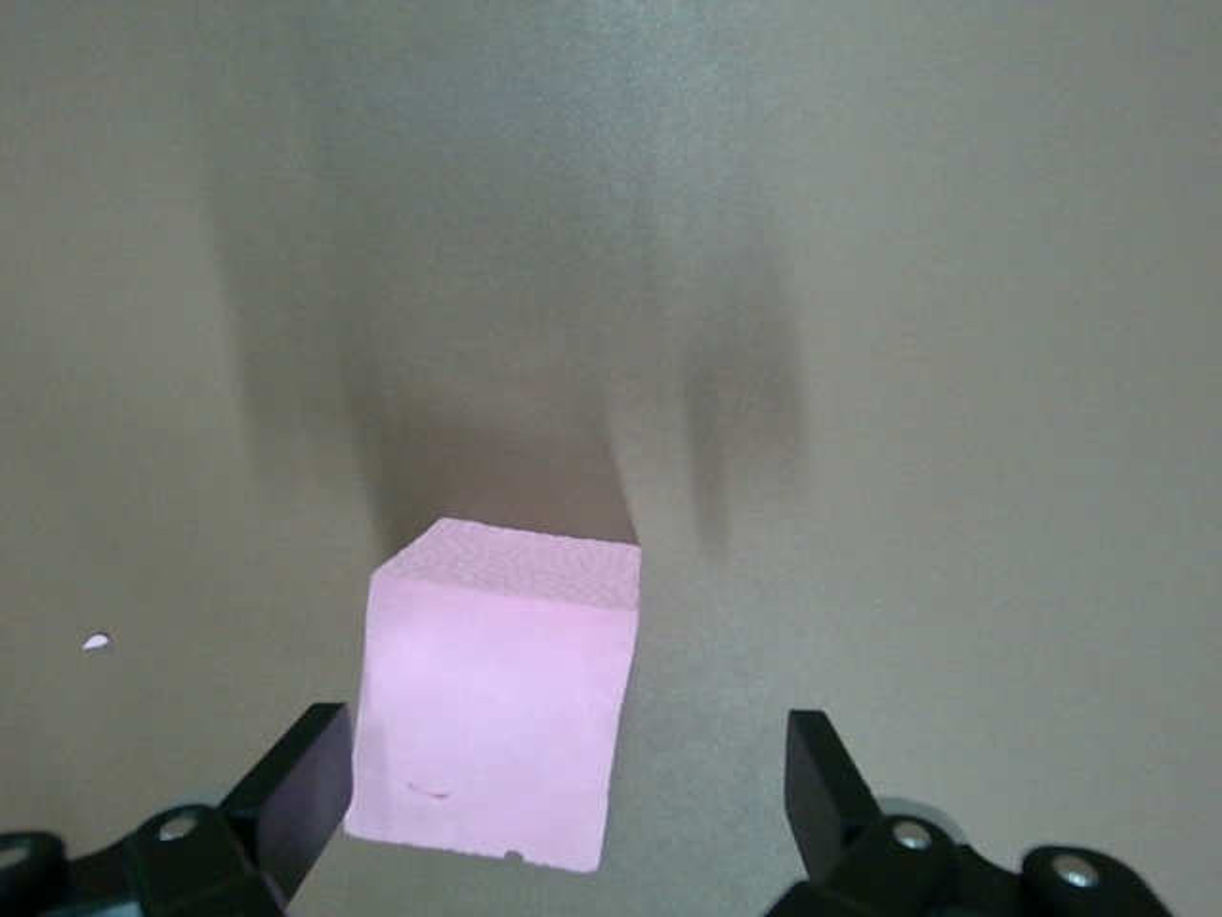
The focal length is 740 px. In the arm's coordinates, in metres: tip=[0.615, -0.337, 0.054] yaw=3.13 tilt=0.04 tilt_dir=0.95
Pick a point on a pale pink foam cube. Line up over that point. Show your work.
Pale pink foam cube: at (501, 717)
Where the gripper would land: (570, 746)
Gap right in the picture ≈ -0.015 m
Gap up in the picture ≈ 0.007 m
Picture right, in the arm's axes = (cos(yaw), sin(yaw)) = (cos(3.13), sin(3.13)) = (-1.000, 0.012)
Picture up, in the arm's axes = (-sin(yaw), cos(yaw)) = (-0.012, -1.000)
Move = gap right × picture right + gap up × picture up = -0.015 × (-1.000, 0.012) + 0.007 × (-0.012, -1.000) = (0.015, -0.007) m
Goal = tip + move = (0.615, -0.337) + (0.015, -0.007) = (0.630, -0.344) m
Distance to move = √(0.015² + (-0.007)²) = 0.017 m
Lined up to begin with (within 0.02 m)? 0.017 < 0.02, so yes
